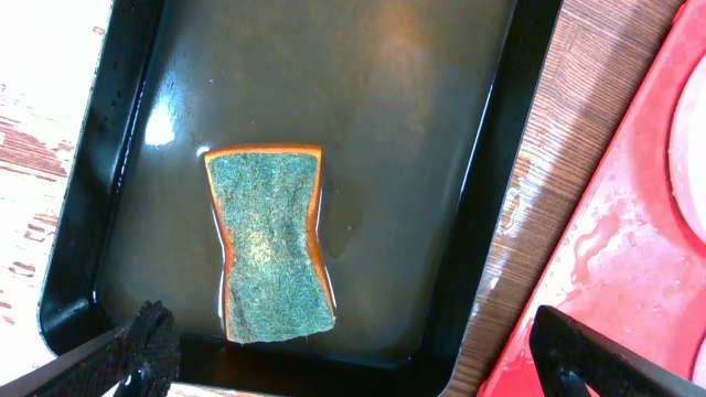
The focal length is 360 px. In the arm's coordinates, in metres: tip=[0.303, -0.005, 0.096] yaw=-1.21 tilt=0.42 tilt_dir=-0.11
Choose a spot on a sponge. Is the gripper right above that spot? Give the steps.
Sponge: pixel (263, 176)
Where the gripper would land: (316, 253)
Error right in the picture ~ -0.025 m
Error up in the picture ~ 0.037 m
Picture right, in the arm's axes = (cos(yaw), sin(yaw)) = (cos(-1.21), sin(-1.21)) = (0.353, -0.936)
Picture up, in the arm's axes = (-sin(yaw), cos(yaw)) = (0.936, 0.353)
Move = error right * picture right + error up * picture up = -0.025 * (0.353, -0.936) + 0.037 * (0.936, 0.353) = (0.026, 0.036) m
Goal = tip + move = (0.303, -0.005) + (0.026, 0.036) = (0.329, 0.031) m
Length of the move = sqrt(0.026**2 + 0.036**2) = 0.044 m
Lined up (within 0.02 m)? 0.044 >= 0.02, so no
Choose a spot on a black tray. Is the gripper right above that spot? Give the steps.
Black tray: pixel (332, 364)
Where the gripper would land: (316, 253)
Error right in the picture ~ 0.011 m
Error up in the picture ~ -0.069 m
Picture right, in the arm's axes = (cos(yaw), sin(yaw)) = (cos(-1.21), sin(-1.21)) = (0.353, -0.936)
Picture up, in the arm's axes = (-sin(yaw), cos(yaw)) = (0.936, 0.353)
Move = error right * picture right + error up * picture up = 0.011 * (0.353, -0.936) + (-0.069) * (0.936, 0.353) = (-0.061, -0.035) m
Goal = tip + move = (0.303, -0.005) + (-0.061, -0.035) = (0.242, -0.040) m
Length of the move = sqrt((-0.061)**2 + (-0.035)**2) = 0.070 m
Lined up (within 0.02 m)? 0.070 >= 0.02, so no
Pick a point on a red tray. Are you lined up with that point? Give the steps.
Red tray: pixel (623, 277)
Where the gripper would land: (316, 253)
Error right in the picture ~ 0.216 m
Error up in the picture ~ -0.032 m
Picture right, in the arm's axes = (cos(yaw), sin(yaw)) = (cos(-1.21), sin(-1.21)) = (0.353, -0.936)
Picture up, in the arm's axes = (-sin(yaw), cos(yaw)) = (0.936, 0.353)
Move = error right * picture right + error up * picture up = 0.216 * (0.353, -0.936) + (-0.032) * (0.936, 0.353) = (0.046, -0.213) m
Goal = tip + move = (0.303, -0.005) + (0.046, -0.213) = (0.349, -0.218) m
Length of the move = sqrt(0.046**2 + (-0.213)**2) = 0.218 m
Lined up (within 0.02 m)? 0.218 >= 0.02, so no
